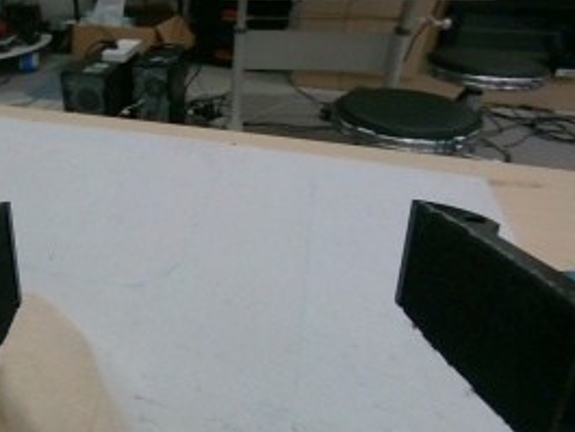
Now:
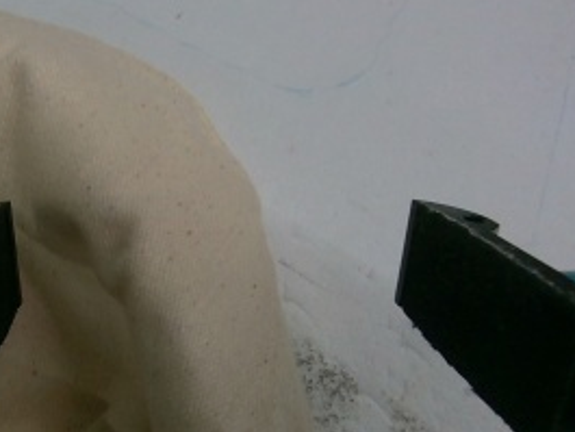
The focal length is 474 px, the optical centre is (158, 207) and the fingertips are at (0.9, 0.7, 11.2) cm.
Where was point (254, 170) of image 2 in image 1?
[111, 342]
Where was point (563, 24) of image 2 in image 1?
[301, 204]
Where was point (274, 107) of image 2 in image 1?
[121, 299]
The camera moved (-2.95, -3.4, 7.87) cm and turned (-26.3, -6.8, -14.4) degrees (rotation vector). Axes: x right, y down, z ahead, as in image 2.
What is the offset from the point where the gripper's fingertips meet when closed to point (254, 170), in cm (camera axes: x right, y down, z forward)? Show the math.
In image 1: (111, 342)
Lens distortion: small
With the camera's turn undone = (111, 342) rotated by (26.3, 6.8, 14.4) degrees = (164, 113)
Disparity in x = 164 - 254 = -90 px
Pixels from centre = 164 - 158 = 6 px
Depth = (focal length · move right - pixels from centre · move ahead) / disparity = (474 · (-2.95) - 6 · 7.87) / (-90) = (-1398.3 - 47.22) / (-90) = -1445.52 / (-90) = 16.1 cm
Right of the camera = (x - centre x) · depth / focal length = (254 - 158) · 16.1 / 474 = 3.3 cm
Down from the camera = (y - centre y) · depth / focal length = (170 - 207) · 16.1 / 474 = -1.3 cm
Offset = (right, down, depth) - fingertips = (3.3, -1.3, 16.1) - (0.9, 0.7, 11.2) = (2.4, -2.0, 4.9) cm
Is that point where the fingertips would close? no
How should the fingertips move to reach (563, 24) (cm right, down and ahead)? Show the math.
In image 1: (301, 204)
Lens distortion: small
With the camera's turn undone = (301, 204) rotated by (26.3, 6.8, 14.4) degrees = (409, 17)
Disparity in x = 409 - 563 = -154 px
Pixels from centre = 409 - 158 = 251 px
Depth = (focal length · move right - pixels from centre · move ahead) / disparity = (474 · (-2.95) - 251 · 7.87) / (-154) = (-1398.3 - 1975.37) / (-154) = -3373.67 / (-154) = 21.9 cm
Right of the camera ≈ 18.9 cm
Down from the camera ≈ -8.5 cm
Offset = (right, down, depth) - fingertips = (18.9, -8.5, 21.9) - (0.9, 0.7, 11.2) = (18.0, -9.2, 10.7) cm
Is that point where the fingertips would close? no
